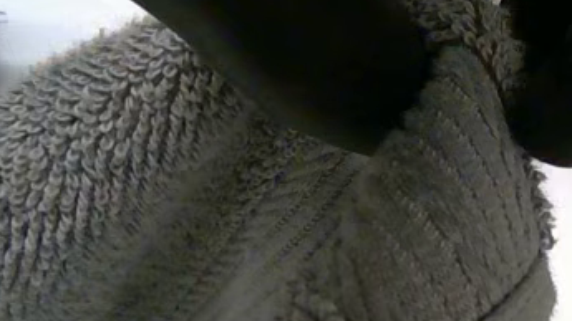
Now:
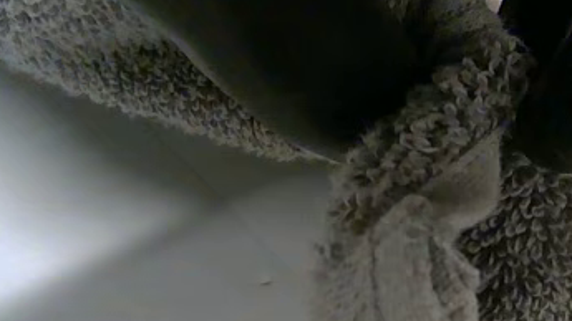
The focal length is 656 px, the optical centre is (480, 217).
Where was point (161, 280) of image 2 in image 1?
out of view
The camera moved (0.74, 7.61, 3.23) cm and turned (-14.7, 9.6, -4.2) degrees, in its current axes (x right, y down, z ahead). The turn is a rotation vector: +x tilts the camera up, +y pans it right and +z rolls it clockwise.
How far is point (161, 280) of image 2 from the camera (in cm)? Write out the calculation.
Match in image 1: out of view, so can't triangulate
Depth by eye ≈ 17.2 cm
